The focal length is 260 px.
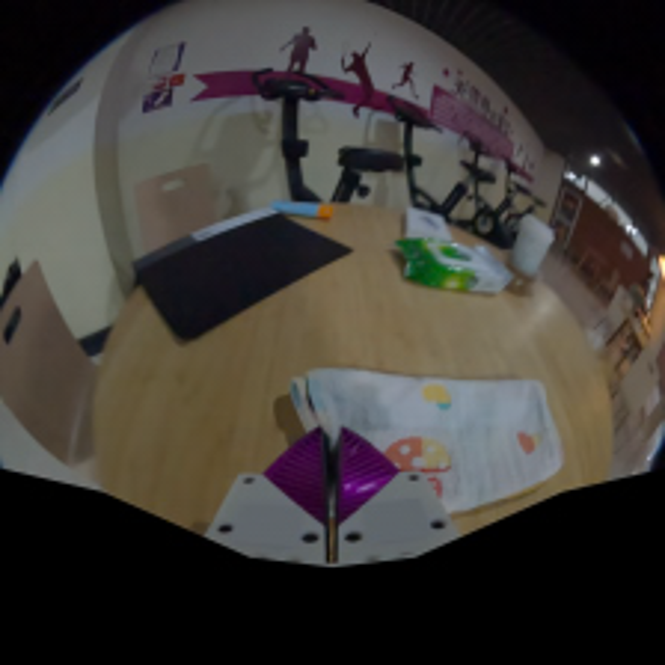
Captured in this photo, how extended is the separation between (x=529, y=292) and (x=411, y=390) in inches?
18.15

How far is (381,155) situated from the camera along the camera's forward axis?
0.82m

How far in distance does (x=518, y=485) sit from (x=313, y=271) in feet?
1.26

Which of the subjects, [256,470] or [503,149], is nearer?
[256,470]

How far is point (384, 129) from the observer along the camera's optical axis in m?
1.75

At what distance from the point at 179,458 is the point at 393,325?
276 millimetres

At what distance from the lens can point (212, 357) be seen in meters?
0.25

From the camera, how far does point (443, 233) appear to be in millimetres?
535

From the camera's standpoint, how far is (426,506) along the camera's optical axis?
7.8 centimetres

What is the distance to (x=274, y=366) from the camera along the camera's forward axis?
25.3 centimetres

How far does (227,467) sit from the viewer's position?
0.17 metres

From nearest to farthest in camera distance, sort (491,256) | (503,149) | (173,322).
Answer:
1. (173,322)
2. (491,256)
3. (503,149)

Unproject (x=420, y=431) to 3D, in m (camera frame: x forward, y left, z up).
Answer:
(0.205, -0.075, -0.087)

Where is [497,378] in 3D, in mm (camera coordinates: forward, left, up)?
(271, -203, -58)

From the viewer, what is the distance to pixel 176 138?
105.2 cm

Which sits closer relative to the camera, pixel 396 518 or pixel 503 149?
pixel 396 518

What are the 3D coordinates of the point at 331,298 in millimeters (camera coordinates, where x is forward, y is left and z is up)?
(343, 2, 44)

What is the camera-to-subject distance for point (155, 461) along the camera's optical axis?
0.16m

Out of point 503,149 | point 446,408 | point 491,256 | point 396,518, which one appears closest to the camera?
point 396,518

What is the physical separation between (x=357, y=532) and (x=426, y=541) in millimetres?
24

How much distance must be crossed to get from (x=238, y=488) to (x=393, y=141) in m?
2.62

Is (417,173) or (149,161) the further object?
(417,173)

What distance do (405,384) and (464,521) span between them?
0.484 feet
